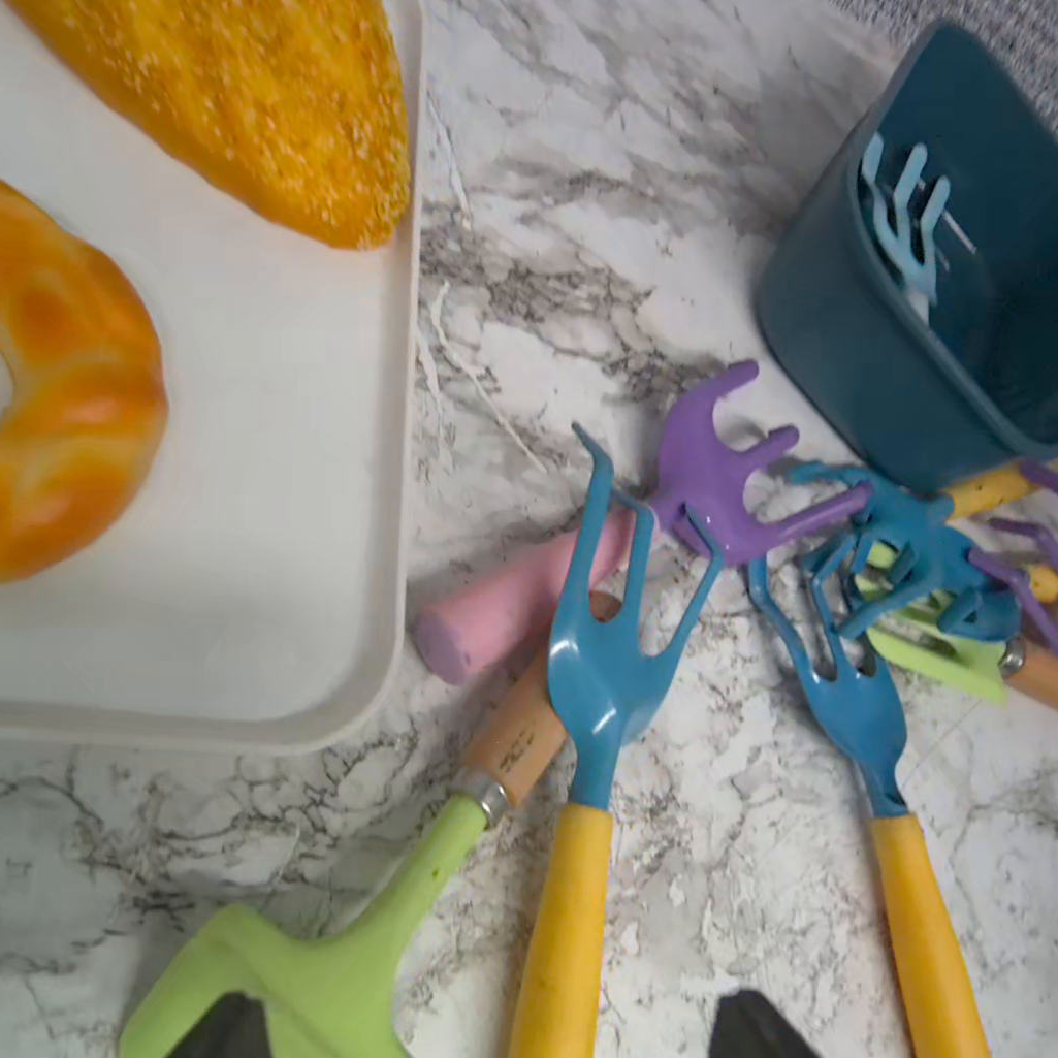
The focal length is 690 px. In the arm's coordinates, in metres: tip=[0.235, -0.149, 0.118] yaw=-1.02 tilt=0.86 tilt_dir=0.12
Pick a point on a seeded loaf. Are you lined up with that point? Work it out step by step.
Seeded loaf: pixel (262, 96)
Where the gripper would land, going straight down: (328, 949)
Error right in the picture ~ -0.036 m
Error up in the picture ~ 0.220 m
Picture right, in the arm's axes = (cos(yaw), sin(yaw)) = (cos(-1.02), sin(-1.02)) = (0.523, -0.852)
Picture up, in the arm's axes = (-sin(yaw), cos(yaw)) = (0.852, 0.523)
Move = error right * picture right + error up * picture up = -0.036 * (0.523, -0.852) + 0.220 * (0.852, 0.523) = (0.169, 0.146) m
Goal = tip + move = (0.235, -0.149) + (0.169, 0.146) = (0.404, -0.003) m
Length of the move = sqrt(0.169**2 + 0.146**2) = 0.223 m
Lined up (within 0.02 m)? 0.223 >= 0.02, so no
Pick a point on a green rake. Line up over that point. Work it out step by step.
Green rake: pixel (326, 974)
Where the gripper would land, going straight down: (328, 949)
Error right in the picture ~ 0.000 m
Error up in the picture ~ -0.006 m
Picture right, in the arm's axes = (cos(yaw), sin(yaw)) = (cos(-1.02), sin(-1.02)) = (0.523, -0.852)
Picture up, in the arm's axes = (-sin(yaw), cos(yaw)) = (0.852, 0.523)
Move = error right * picture right + error up * picture up = 0.000 * (0.523, -0.852) + (-0.006) * (0.852, 0.523) = (-0.005, -0.003) m
Goal = tip + move = (0.235, -0.149) + (-0.005, -0.003) = (0.230, -0.152) m
Length of the move = sqrt((-0.005)**2 + (-0.003)**2) = 0.006 m
Lined up already (within 0.02 m)? 0.006 < 0.02, so yes
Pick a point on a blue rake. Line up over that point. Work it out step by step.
Blue rake: pixel (582, 772)
Where the gripper would land, going straight down: (328, 949)
Error right in the picture ~ 0.076 m
Error up in the picture ~ 0.042 m
Picture right, in the arm's axes = (cos(yaw), sin(yaw)) = (cos(-1.02), sin(-1.02)) = (0.523, -0.852)
Picture up, in the arm's axes = (-sin(yaw), cos(yaw)) = (0.852, 0.523)
Move = error right * picture right + error up * picture up = 0.076 * (0.523, -0.852) + 0.042 * (0.852, 0.523) = (0.076, -0.043) m
Goal = tip + move = (0.235, -0.149) + (0.076, -0.043) = (0.311, -0.192) m
Length of the move = sqrt(0.076**2 + (-0.043)**2) = 0.087 m
Lined up already (within 0.02 m)? 0.087 >= 0.02, so no
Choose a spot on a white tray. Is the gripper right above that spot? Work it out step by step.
White tray: pixel (218, 717)
Where the gripper would land, going straight down: (328, 949)
Error right in the picture ~ -0.028 m
Error up in the picture ~ 0.054 m
Picture right, in the arm's axes = (cos(yaw), sin(yaw)) = (cos(-1.02), sin(-1.02)) = (0.523, -0.852)
Picture up, in the arm's axes = (-sin(yaw), cos(yaw)) = (0.852, 0.523)
Move = error right * picture right + error up * picture up = -0.028 * (0.523, -0.852) + 0.054 * (0.852, 0.523) = (0.031, 0.052) m
Goal = tip + move = (0.235, -0.149) + (0.031, 0.052) = (0.266, -0.097) m
Length of the move = sqrt(0.031**2 + 0.052**2) = 0.061 m
Lined up (within 0.02 m)? 0.061 >= 0.02, so no
